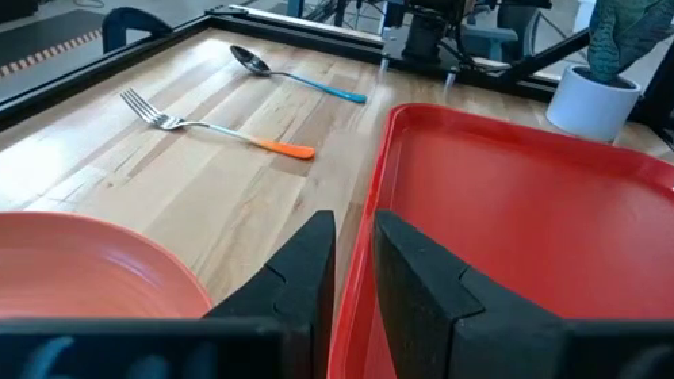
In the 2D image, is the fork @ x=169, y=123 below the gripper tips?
No
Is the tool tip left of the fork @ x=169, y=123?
No
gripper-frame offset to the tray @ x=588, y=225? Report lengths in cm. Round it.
24 cm to the right, 14 cm down and 26 cm forward
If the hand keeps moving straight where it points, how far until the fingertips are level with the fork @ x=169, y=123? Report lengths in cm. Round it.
34 cm
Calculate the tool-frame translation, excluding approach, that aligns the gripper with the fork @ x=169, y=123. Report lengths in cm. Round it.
17 cm to the left and 7 cm down
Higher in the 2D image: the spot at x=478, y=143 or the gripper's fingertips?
The spot at x=478, y=143
